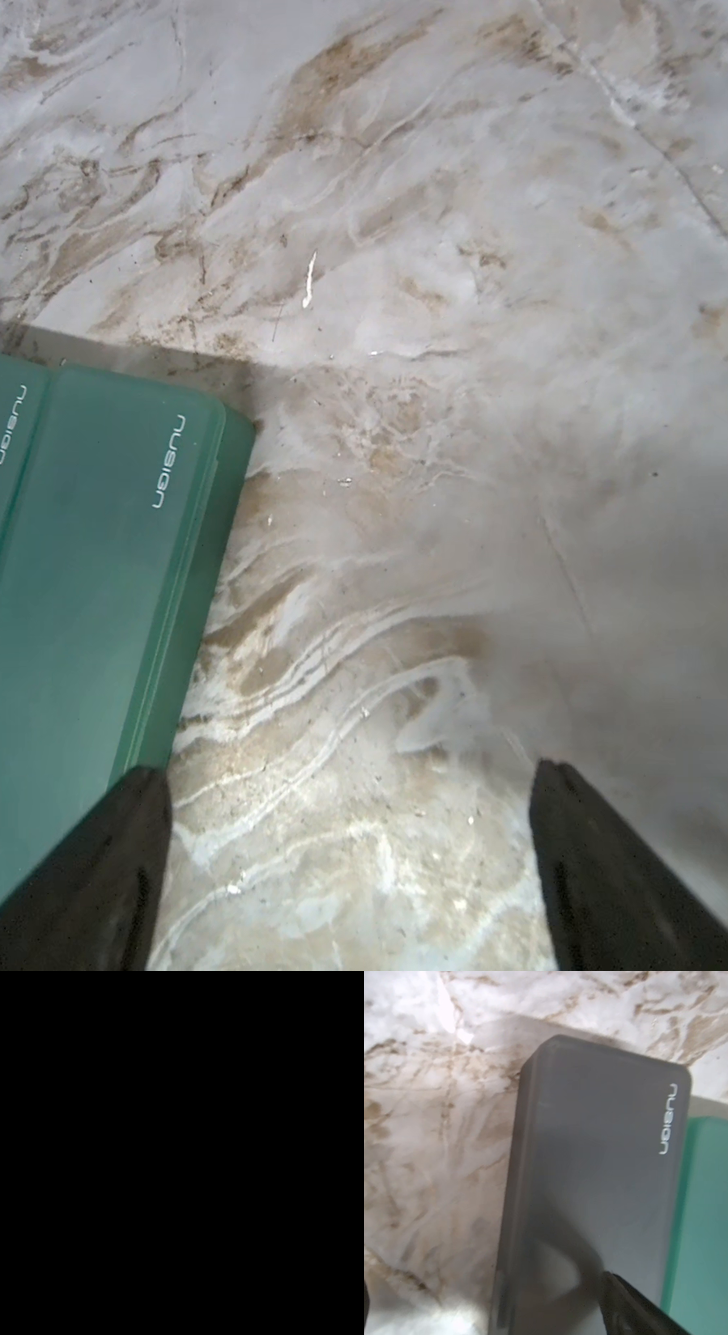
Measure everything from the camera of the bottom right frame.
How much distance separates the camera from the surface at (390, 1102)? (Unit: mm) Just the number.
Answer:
86
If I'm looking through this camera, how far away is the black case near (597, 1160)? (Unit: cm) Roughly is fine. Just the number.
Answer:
10
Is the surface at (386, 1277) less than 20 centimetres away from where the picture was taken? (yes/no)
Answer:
yes
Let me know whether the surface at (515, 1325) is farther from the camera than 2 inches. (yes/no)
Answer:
yes
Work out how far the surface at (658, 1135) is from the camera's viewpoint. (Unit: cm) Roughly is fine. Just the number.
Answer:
11
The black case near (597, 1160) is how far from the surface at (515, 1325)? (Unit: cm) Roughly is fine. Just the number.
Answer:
6
